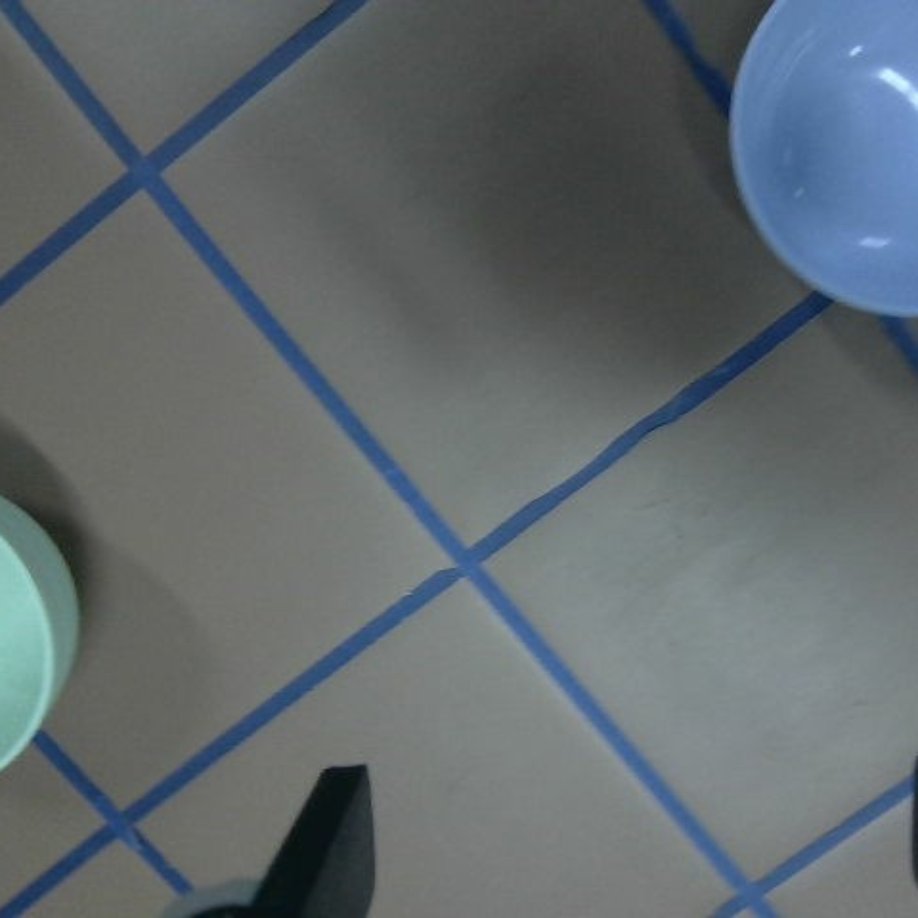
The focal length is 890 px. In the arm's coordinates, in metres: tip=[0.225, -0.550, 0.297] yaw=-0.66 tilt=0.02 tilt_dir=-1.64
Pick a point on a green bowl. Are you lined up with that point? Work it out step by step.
Green bowl: at (12, 584)
Going straight down, the gripper lands at: (589, 501)
Gap right in the image ≈ -0.291 m
Gap up in the image ≈ -0.032 m
Image right, in the arm's axes = (cos(yaw), sin(yaw)) = (cos(-0.66), sin(-0.66)) = (0.790, -0.613)
Image up, in the arm's axes = (-sin(yaw), cos(yaw)) = (0.613, 0.790)
Move = gap right · image right + gap up · image up = -0.291 · (0.790, -0.613) + (-0.032) · (0.613, 0.790) = (-0.250, 0.153) m
Target = tip + move = (0.225, -0.550) + (-0.250, 0.153) = (-0.025, -0.397) m
Length of the move = √((-0.250)² + 0.153²) = 0.293 m
Lined up (within 0.02 m)? 0.293 ≥ 0.02, so no
